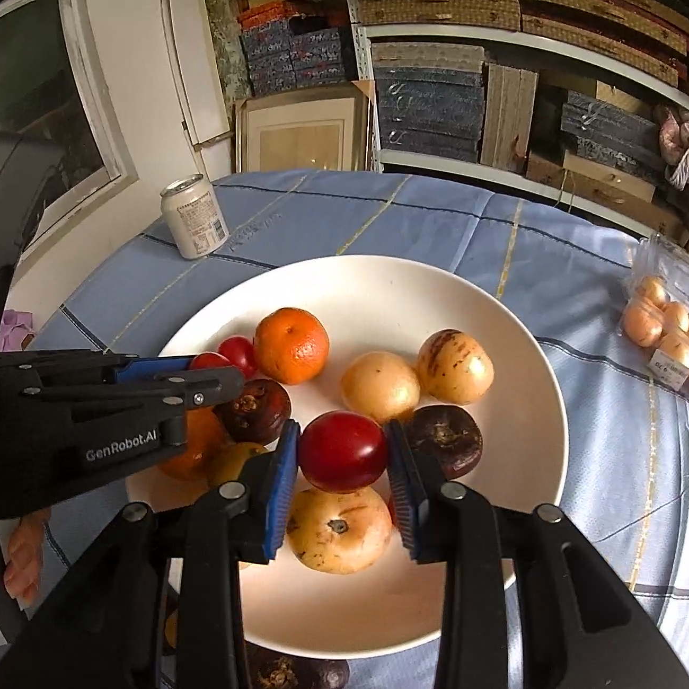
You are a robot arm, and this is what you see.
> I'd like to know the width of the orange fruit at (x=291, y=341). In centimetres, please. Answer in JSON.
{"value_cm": 4.5}
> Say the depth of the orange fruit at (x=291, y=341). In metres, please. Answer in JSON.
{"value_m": 0.184}
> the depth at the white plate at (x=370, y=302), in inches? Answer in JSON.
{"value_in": 9.6}
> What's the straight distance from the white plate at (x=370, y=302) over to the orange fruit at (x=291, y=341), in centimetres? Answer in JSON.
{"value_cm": 8.4}
